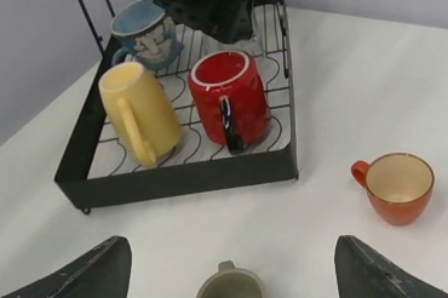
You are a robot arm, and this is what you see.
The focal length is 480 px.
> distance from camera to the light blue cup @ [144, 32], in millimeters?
669 mm
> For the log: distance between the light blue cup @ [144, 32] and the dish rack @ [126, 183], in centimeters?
24.4 cm
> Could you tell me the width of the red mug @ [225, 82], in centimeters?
8.1 cm
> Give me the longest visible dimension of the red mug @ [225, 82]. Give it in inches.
4.5 in
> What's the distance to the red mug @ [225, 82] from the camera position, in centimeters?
52.7 cm
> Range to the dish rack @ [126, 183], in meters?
0.550 m
